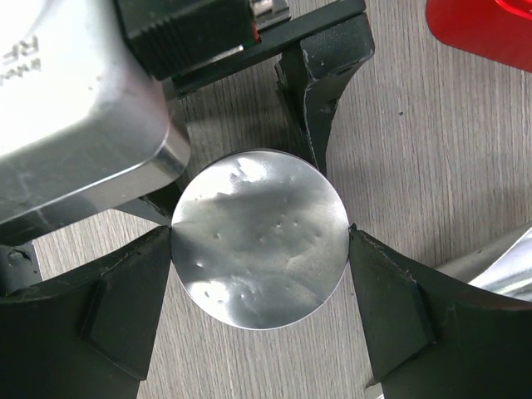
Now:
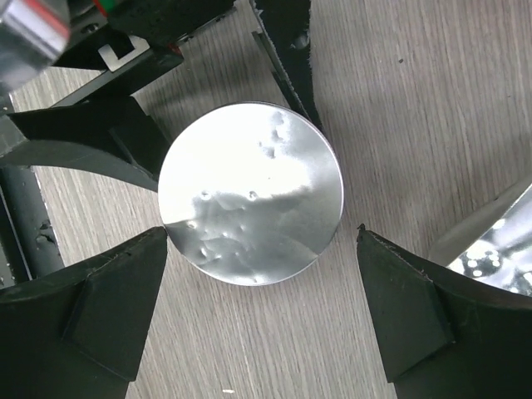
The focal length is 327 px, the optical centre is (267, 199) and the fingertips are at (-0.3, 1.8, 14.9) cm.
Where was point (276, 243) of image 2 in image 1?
[282, 288]
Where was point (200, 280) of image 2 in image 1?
[192, 306]
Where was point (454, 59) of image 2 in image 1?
[446, 117]
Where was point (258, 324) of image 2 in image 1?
[247, 350]
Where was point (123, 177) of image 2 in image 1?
[127, 209]
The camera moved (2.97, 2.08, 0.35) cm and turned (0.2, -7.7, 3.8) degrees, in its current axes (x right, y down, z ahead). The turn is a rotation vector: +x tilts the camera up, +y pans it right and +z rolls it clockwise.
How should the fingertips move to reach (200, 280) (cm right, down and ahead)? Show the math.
Same point in image 1: (192, 306)
Lens distortion: small
Corrected for the turn = (192, 306) rotated by (-0.2, 7.7, -3.8) degrees = (244, 308)
Parallax in x = 244 − 200 = 44 px
Pixels from centre = 244 − 267 = -23 px
Depth = (focal length × move right − pixels from centre × move ahead) ÷ parallax = (327 × 2.97 − (-23) × 0.35) ÷ 44 = (971.19 − (-8.05)) ÷ 44 = 979.24 ÷ 44 = 22.3 cm
Right of the camera = (x − centre x) × depth ÷ focal length = (200 − 267) × 22.3 ÷ 327 = -4.6 cm
Down from the camera = (y − centre y) × depth ÷ focal length = (280 − 199) × 22.3 ÷ 327 = 5.5 cm
From the fingertips = (right, down, depth) − fingertips = (-4.6, 5.5, 22.3) − (-0.3, 1.8, 14.9) = (-4.3, 3.7, 7.4) cm
Between the fingers? no
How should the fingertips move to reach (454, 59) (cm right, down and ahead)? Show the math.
Same point in image 1: (446, 117)
Lens distortion: small
Corrected for the turn = (446, 117) rotated by (-0.2, 7.7, -3.8) degrees = (501, 97)
Parallax in x = 501 − 454 = 47 px
Pixels from centre = 501 − 267 = 234 px
Depth = (focal length × move right − pixels from centre × move ahead) ÷ parallax = (327 × 2.97 − 234 × 0.35) ÷ 47 = (971.19 − 81.9) ÷ 47 = 889.29 ÷ 47 = 18.9 cm
Right of the camera ≈ 11.0 cm
Down from the camera ≈ -8.2 cm
From the fingertips = (right, down, depth) − fingertips = (11.0, -8.2, 18.9) − (-0.3, 1.8, 14.9) = (11.3, -10.0, 4.0) cm
Between the fingers? no
